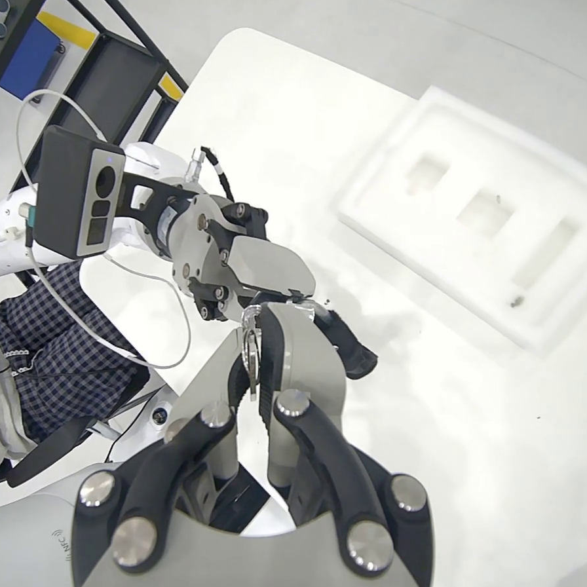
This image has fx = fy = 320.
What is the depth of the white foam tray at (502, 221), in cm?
38.3
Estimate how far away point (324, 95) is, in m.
0.490
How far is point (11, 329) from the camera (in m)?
0.769
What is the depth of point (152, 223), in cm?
26.9
